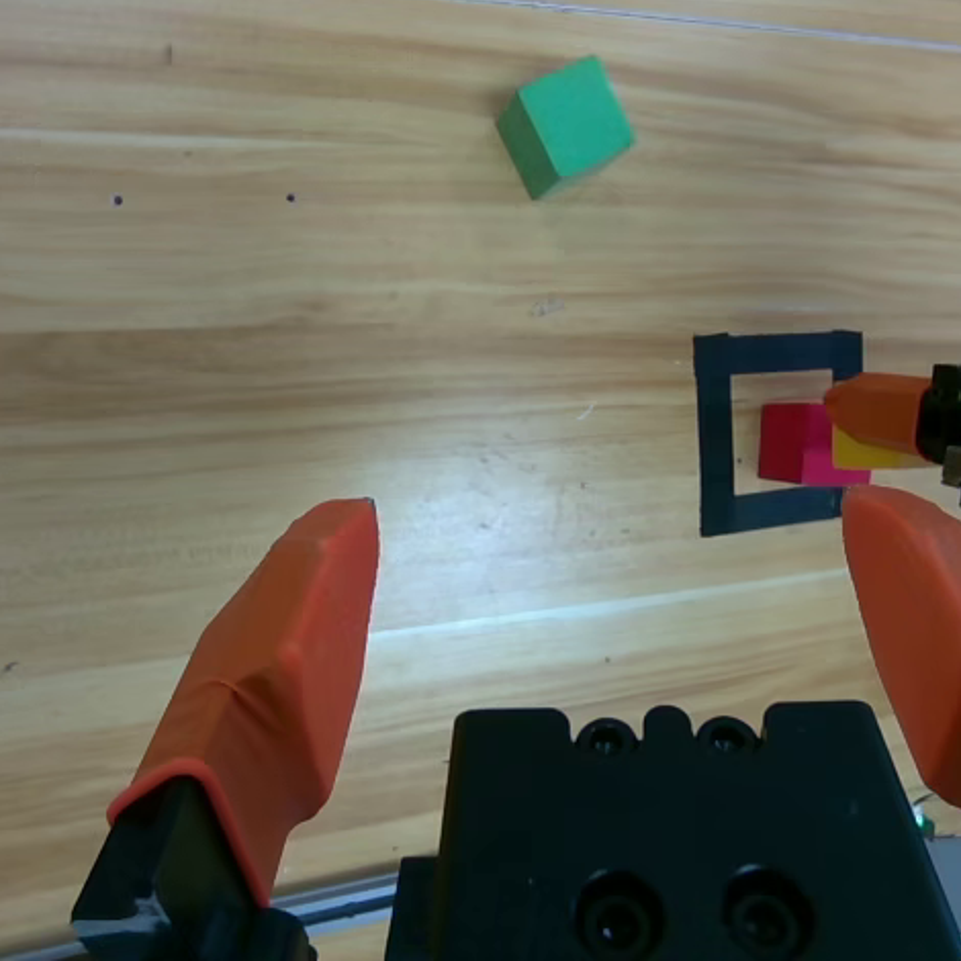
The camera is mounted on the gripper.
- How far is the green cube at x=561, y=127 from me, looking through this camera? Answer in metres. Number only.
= 0.335
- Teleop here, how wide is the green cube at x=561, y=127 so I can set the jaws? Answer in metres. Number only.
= 0.053
